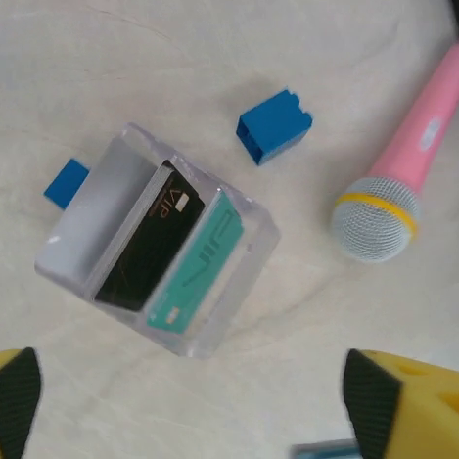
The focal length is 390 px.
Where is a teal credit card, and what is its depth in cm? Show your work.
Location: (184, 292)
Edges: (161, 328), (232, 206)
Span in the image = sqrt((232 - 161)^2 + (328 - 206)^2) = 141 px
Actual span ≈ 8.8 cm
Distance = focal length * actual span / span in the image = 390 * 8.8 / 141 = 24.3 cm
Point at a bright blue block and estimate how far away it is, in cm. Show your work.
Location: (275, 125)
Edges: (243, 143), (301, 109)
Span in the image = sqrt((301 - 243)^2 + (143 - 109)^2) = 67 px
Actual span ≈ 4.6 cm
Distance = focal length * actual span / span in the image = 390 * 4.6 / 67 = 26.8 cm
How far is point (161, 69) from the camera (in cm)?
29.9
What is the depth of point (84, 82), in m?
0.299
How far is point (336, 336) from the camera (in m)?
0.268
